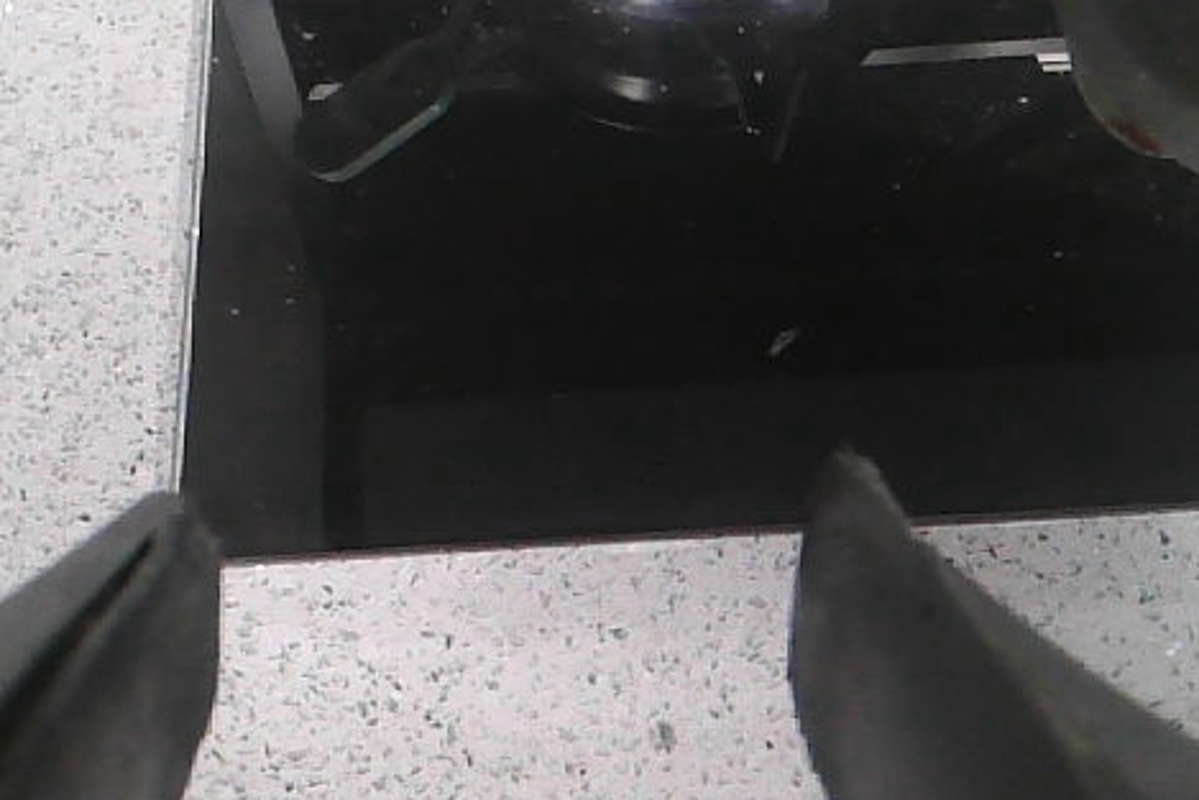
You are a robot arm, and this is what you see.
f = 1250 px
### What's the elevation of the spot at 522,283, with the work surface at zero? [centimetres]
Approximately 0.0 cm

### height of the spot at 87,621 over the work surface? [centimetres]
Approximately 19.4 cm

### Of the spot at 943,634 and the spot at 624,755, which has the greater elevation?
The spot at 943,634

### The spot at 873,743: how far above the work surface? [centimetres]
Approximately 17.5 cm

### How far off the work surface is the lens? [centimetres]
Approximately 28.4 cm

